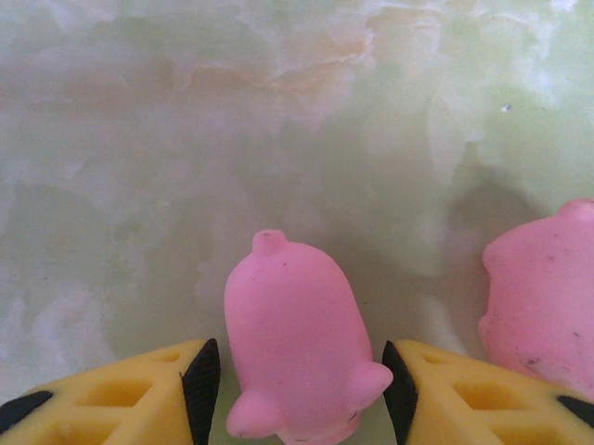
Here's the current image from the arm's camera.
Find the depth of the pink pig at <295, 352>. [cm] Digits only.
7.3
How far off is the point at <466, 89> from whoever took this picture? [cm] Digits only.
10.1
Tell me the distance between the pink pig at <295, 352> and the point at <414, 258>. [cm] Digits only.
4.4
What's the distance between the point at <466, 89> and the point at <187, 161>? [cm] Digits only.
8.0
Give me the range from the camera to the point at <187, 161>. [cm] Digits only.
10.0
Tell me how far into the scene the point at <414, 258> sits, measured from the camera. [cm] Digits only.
9.8
